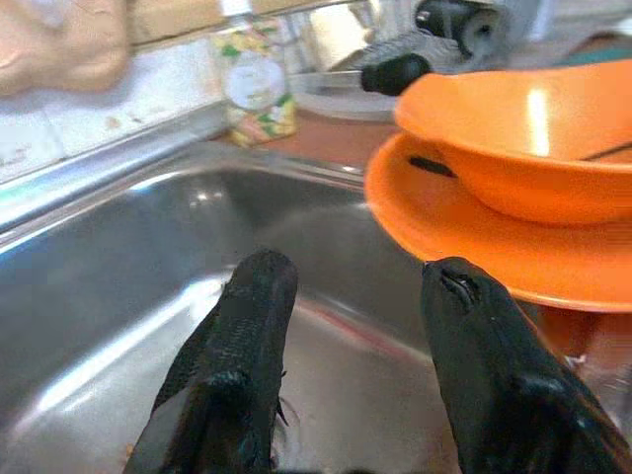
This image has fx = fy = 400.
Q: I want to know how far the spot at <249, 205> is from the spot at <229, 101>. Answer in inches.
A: That's roughly 4.7 in.
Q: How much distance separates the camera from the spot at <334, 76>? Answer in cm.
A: I'd say 51.7 cm.
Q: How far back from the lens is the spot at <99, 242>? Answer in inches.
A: The spot at <99, 242> sits about 14.8 in away.
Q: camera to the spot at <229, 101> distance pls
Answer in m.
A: About 0.430 m from the camera.
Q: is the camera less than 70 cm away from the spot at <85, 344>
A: Yes.
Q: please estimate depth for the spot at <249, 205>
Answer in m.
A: Somewhere near 0.413 m.
